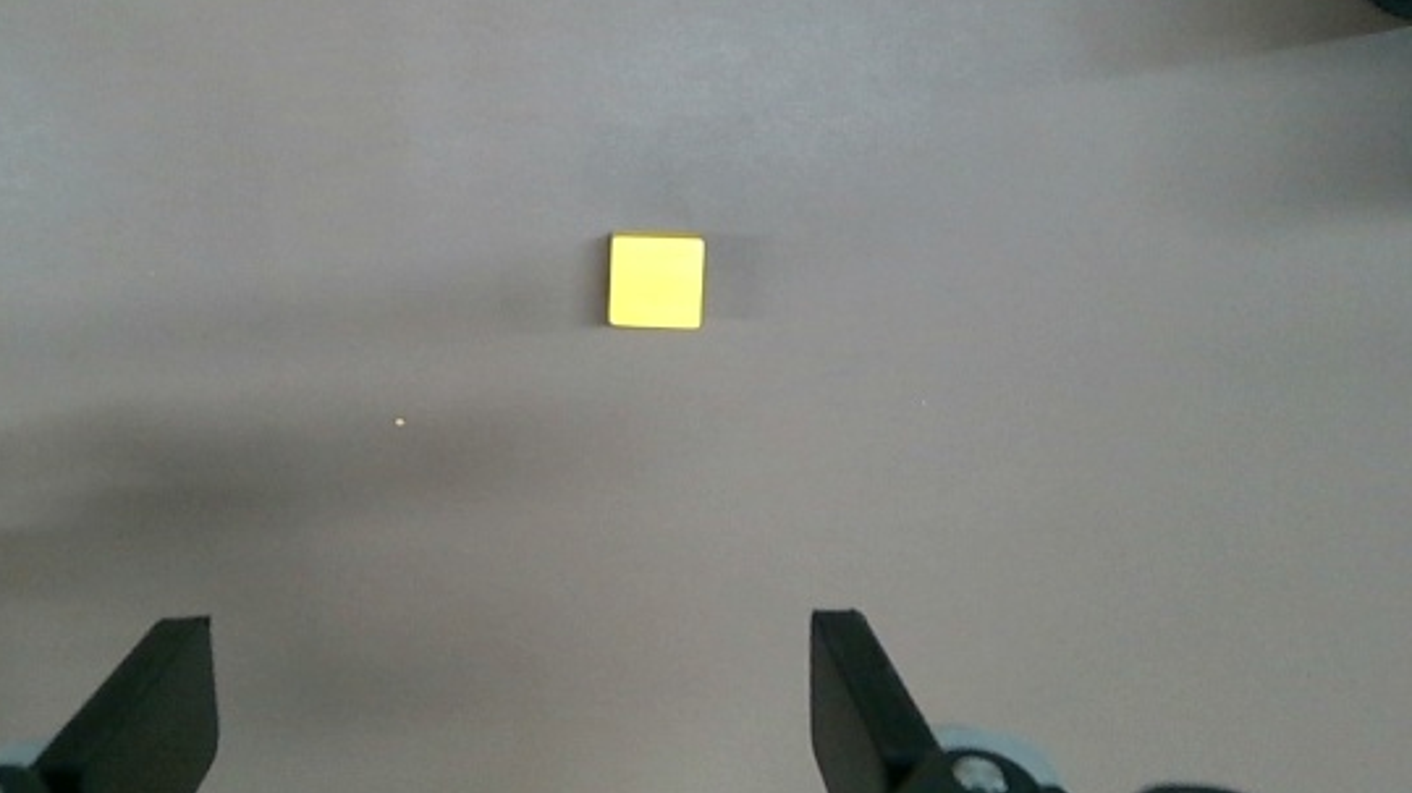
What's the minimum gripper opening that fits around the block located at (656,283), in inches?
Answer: roughly 2.2in
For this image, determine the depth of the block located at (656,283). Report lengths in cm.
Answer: Somewhere near 54.6cm.
